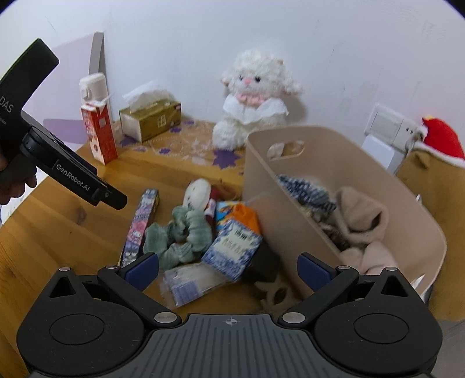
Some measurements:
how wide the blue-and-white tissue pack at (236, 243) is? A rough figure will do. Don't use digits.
Five centimetres.

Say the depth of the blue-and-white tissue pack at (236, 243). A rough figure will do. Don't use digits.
Twenty-four centimetres.

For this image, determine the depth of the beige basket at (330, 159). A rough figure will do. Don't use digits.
Thirty-seven centimetres.

